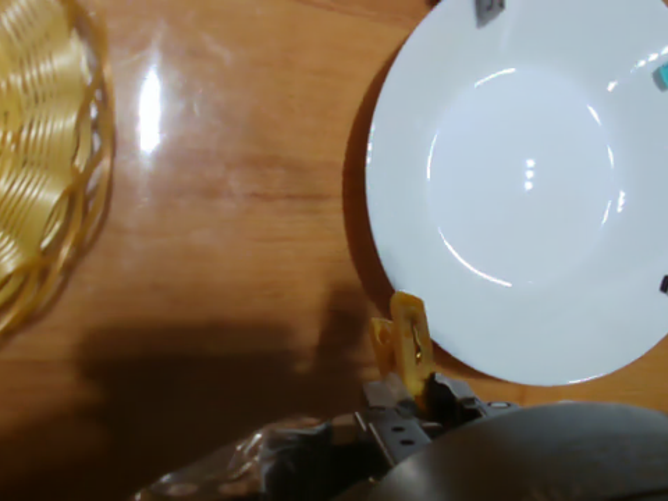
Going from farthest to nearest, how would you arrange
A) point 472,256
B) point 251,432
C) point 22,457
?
1. point 472,256
2. point 251,432
3. point 22,457

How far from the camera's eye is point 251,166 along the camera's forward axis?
298 mm

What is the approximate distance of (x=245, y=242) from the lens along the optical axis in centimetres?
29.9

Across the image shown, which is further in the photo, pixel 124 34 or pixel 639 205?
pixel 639 205

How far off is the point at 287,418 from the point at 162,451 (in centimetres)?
6.1

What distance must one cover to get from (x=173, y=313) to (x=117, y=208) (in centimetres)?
5.5

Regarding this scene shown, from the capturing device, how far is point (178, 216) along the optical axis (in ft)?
0.947

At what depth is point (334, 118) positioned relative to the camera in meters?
0.309

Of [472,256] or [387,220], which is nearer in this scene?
[387,220]

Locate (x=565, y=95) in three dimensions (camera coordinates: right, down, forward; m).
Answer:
(0.121, -0.081, 0.338)

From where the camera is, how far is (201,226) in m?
0.292

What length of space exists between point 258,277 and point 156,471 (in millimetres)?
102

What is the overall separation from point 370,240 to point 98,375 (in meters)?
0.145

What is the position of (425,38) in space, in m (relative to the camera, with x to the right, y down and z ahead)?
(0.042, -0.097, 0.292)

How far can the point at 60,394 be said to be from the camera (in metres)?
0.277

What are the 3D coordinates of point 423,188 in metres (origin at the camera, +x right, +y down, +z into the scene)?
(0.044, -0.031, 0.315)

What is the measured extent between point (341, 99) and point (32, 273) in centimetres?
16.2

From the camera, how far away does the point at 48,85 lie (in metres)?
0.245

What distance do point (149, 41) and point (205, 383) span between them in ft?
0.523

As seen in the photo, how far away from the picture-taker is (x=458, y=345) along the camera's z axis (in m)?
0.300

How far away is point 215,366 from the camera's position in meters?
0.298

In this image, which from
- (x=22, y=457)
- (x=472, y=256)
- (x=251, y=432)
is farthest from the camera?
(x=472, y=256)

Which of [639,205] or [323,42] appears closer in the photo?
[323,42]
